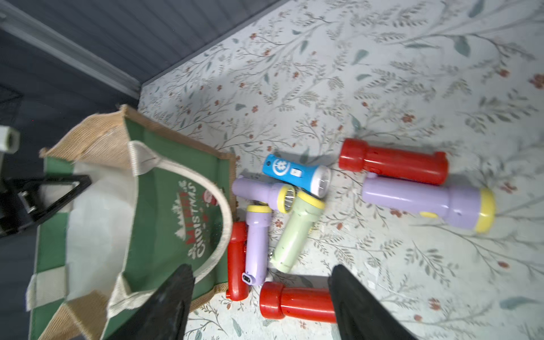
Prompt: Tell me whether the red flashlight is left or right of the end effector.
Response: right

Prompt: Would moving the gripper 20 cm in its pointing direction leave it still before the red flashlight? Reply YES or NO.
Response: NO.

